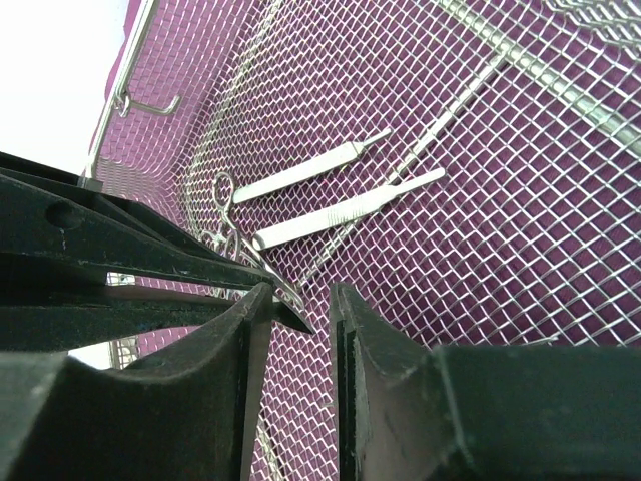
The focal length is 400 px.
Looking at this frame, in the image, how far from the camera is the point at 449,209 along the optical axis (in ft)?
0.471

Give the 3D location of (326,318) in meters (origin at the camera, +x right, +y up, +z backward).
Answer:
(0.002, -0.035, -0.186)

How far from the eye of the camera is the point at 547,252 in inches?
4.63

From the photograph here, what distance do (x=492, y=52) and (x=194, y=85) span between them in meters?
0.208

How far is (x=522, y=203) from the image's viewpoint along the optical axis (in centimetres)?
12.4

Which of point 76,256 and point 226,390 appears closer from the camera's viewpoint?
point 226,390

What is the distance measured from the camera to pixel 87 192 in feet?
0.495

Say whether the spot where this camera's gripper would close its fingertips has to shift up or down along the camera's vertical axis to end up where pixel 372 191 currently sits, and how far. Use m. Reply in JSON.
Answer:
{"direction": "up", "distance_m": 0.039}

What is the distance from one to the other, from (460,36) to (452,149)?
0.138 feet

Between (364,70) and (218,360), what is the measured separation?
5.93 inches

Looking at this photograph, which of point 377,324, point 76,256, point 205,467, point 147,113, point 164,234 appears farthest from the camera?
point 147,113

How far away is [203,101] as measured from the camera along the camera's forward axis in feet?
0.937

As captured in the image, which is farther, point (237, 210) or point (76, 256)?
point (237, 210)

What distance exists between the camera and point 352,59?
18.7 centimetres

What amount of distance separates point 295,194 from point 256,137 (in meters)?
0.056

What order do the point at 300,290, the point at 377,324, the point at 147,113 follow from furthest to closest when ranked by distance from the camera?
the point at 147,113 → the point at 300,290 → the point at 377,324

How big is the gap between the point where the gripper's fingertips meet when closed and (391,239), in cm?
4.3

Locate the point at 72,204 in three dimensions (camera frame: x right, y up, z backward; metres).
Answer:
(-0.075, 0.012, -0.118)

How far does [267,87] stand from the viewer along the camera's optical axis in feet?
0.775

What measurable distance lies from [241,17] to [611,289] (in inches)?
9.99

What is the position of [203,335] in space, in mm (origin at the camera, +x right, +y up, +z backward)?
(-27, -21, -90)

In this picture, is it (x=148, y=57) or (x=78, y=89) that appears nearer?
(x=148, y=57)

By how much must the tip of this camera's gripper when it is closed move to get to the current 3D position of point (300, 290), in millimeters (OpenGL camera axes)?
(-2, -7, -52)

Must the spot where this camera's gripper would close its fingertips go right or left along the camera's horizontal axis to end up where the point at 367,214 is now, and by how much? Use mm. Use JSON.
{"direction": "right", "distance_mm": 28}

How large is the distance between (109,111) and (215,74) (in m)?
0.075

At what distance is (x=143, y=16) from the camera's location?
0.223 m

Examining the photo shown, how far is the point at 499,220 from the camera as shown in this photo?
0.129 metres
